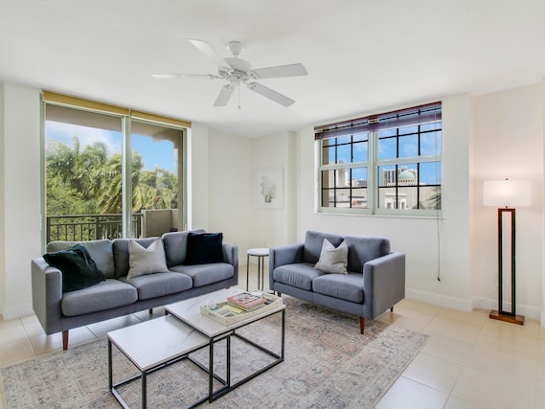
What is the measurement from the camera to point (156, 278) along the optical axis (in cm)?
314

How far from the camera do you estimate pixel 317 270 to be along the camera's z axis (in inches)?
133

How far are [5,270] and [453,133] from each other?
5281 mm

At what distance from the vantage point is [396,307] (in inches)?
136

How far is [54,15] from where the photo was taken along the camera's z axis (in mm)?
2097

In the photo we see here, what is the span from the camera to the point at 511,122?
126 inches

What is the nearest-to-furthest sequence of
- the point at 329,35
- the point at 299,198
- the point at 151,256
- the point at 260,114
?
the point at 329,35 < the point at 151,256 < the point at 260,114 < the point at 299,198

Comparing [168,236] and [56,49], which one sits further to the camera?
[168,236]

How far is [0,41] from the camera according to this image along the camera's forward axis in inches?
95.8

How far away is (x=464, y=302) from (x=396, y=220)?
1213 millimetres

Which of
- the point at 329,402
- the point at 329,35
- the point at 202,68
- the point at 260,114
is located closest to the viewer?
the point at 329,402

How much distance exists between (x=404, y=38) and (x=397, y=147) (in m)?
1.97

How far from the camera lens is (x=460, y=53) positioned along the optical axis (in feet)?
8.05

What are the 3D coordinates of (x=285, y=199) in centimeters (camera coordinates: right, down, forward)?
(25, -9, 529)

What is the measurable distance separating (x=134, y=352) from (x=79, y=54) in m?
2.46

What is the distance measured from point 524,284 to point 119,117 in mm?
5470

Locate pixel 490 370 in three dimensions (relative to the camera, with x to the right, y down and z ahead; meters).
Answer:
(1.64, 1.24, 2.14)

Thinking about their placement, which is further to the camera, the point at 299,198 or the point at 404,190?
the point at 299,198

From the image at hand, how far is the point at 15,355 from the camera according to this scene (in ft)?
8.15

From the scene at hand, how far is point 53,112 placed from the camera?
377cm

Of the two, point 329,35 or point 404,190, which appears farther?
point 404,190

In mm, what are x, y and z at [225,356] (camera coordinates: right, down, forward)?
(-376, 1235, 2411)

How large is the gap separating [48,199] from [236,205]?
9.35 ft
